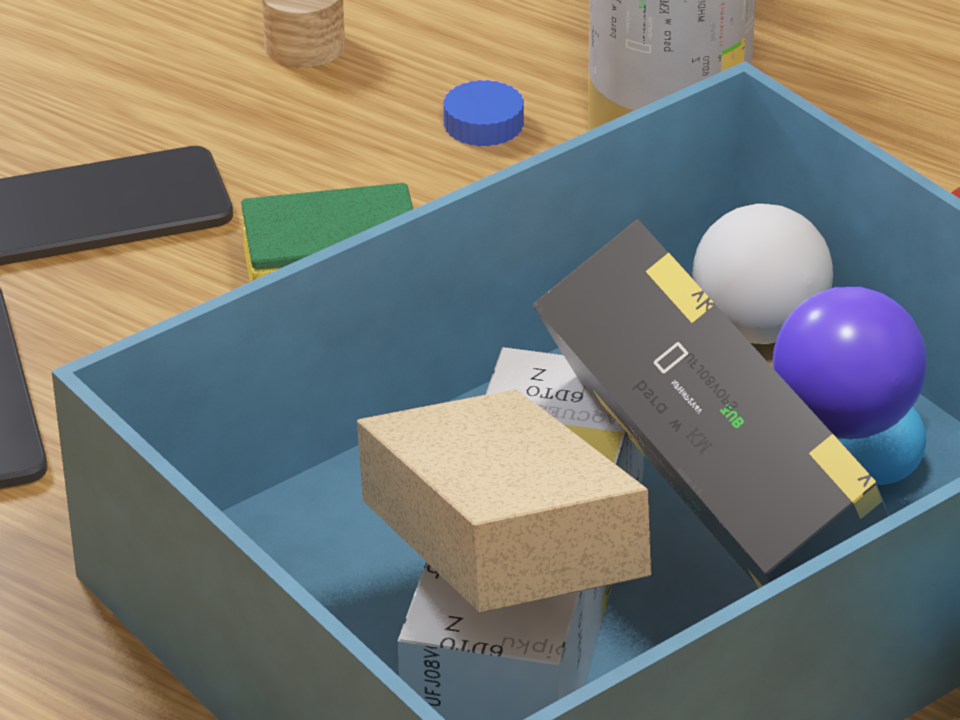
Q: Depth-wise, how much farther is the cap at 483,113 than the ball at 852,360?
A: 0.37 metres.
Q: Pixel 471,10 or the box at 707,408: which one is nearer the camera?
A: The box at 707,408.
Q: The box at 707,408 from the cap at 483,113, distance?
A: 0.43 metres.
